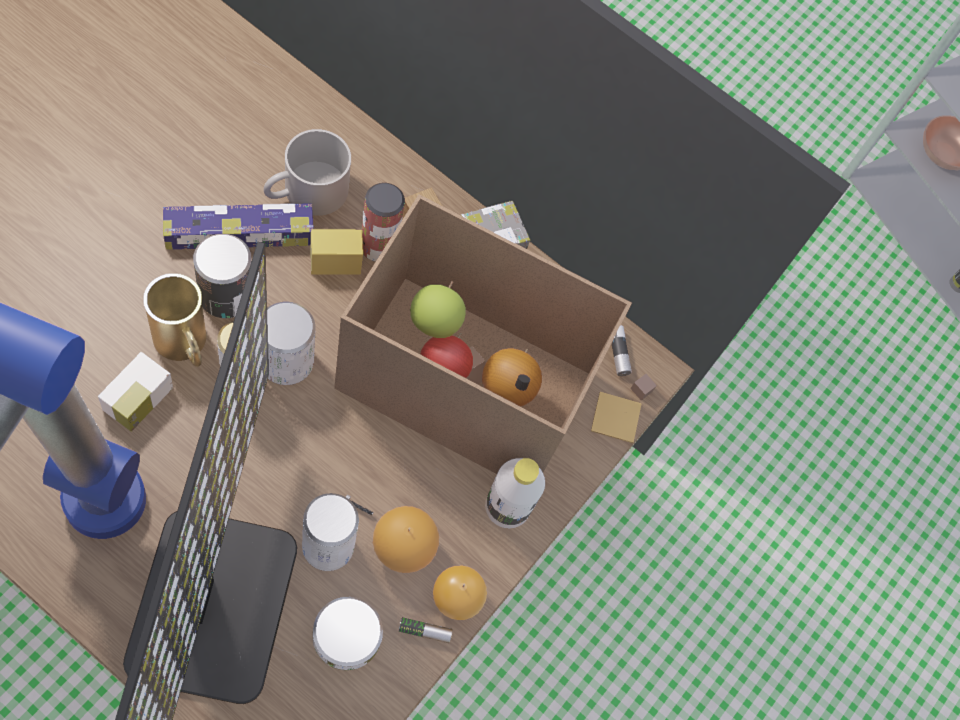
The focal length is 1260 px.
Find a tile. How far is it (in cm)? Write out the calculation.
Location: (616, 417)
Opposite edges: (595, 412), (637, 422)
Apparent size = √((637 - 595)² + (422 - 412)²) = 43 px
Real size ≈ 5.9 cm
Depth = focal length · real size / apparent size = 1260 · 5.9 / 43 = 172.9 cm
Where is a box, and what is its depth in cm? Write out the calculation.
Location: (238, 223)
Opposite edges: (163, 228), (312, 224)
Apparent size = √((312 - 163)² + (228 - 224)²) = 149 px
Real size ≈ 20.2 cm
Depth = focal length · real size / apparent size = 1260 · 20.2 / 149 = 170.8 cm
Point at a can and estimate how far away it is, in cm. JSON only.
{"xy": [381, 217], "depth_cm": 167.0}
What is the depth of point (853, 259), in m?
2.786
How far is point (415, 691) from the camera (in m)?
1.550
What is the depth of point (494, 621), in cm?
234.3
